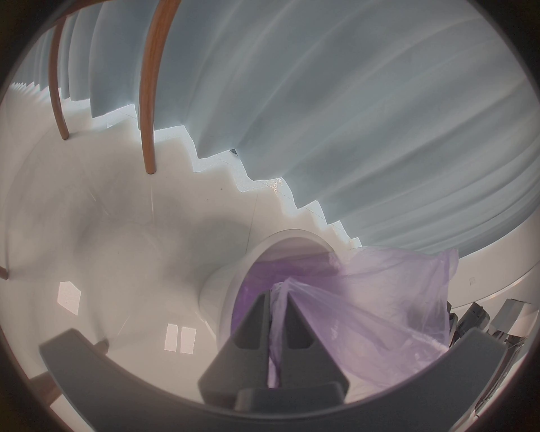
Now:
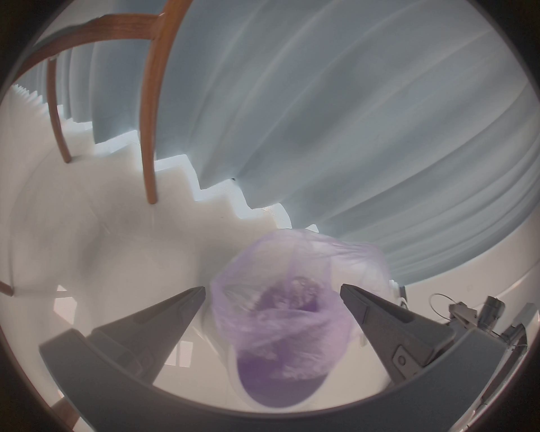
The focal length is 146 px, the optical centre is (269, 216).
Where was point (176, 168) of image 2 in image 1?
[174, 140]
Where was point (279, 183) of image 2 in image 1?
[281, 150]
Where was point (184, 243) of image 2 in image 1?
[181, 214]
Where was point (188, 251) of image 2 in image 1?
[186, 222]
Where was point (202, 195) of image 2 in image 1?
[201, 165]
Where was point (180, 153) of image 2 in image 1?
[178, 124]
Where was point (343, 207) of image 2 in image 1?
[348, 178]
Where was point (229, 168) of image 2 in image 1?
[229, 137]
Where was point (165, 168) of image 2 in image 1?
[163, 140]
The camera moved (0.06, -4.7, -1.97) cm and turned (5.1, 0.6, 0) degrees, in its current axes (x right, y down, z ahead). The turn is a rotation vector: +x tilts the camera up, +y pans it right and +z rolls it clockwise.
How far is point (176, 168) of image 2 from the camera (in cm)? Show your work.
In image 1: (174, 140)
Lens distortion: too large to triangulate
Estimated depth ≈ 41.5 cm
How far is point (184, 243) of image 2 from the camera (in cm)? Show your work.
In image 1: (181, 214)
Lens distortion: too large to triangulate
Estimated depth ≈ 35.0 cm
